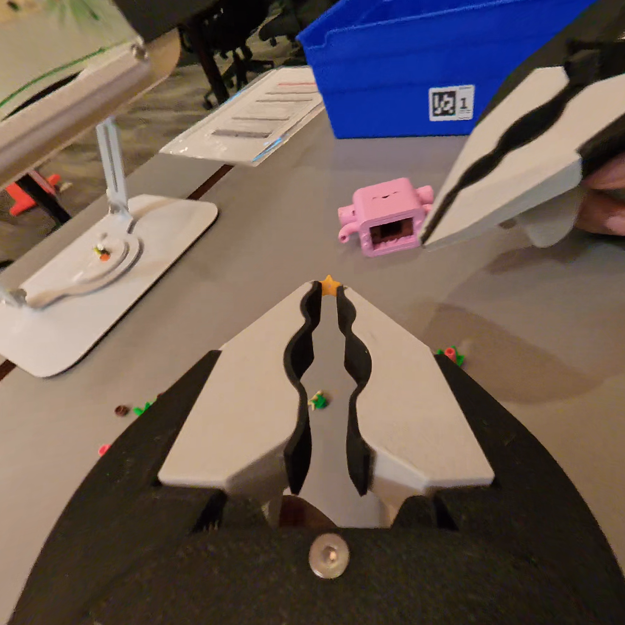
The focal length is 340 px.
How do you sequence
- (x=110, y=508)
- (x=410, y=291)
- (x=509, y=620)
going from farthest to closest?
(x=410, y=291)
(x=110, y=508)
(x=509, y=620)

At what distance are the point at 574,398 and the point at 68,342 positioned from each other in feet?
1.195

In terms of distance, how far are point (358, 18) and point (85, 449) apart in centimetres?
52.1

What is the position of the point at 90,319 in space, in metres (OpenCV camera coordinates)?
(-0.192, 0.007, 0.315)

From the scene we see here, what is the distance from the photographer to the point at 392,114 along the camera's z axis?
1.163ft

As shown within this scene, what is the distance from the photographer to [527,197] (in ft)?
0.444

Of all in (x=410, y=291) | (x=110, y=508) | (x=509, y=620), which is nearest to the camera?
(x=509, y=620)

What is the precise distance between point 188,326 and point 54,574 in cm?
23.4

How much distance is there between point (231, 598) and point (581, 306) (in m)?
0.227

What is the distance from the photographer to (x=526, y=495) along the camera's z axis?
0.191 ft

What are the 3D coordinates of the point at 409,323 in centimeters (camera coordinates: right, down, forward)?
(6.5, 0.7, 21.9)

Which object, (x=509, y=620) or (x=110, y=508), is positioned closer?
(x=509, y=620)

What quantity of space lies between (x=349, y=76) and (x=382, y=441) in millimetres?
377

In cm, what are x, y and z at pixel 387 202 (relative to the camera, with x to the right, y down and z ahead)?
(5.7, -8.0, 24.7)

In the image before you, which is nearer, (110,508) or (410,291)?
(110,508)

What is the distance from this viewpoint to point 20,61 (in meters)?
0.225

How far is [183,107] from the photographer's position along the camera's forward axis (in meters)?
2.998

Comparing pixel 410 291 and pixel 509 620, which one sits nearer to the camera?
pixel 509 620

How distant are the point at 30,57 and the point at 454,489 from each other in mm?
320

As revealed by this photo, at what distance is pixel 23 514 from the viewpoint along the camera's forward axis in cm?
21.5

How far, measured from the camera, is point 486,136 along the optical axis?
0.513ft

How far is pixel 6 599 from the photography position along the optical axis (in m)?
0.185

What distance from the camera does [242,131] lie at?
0.503 metres
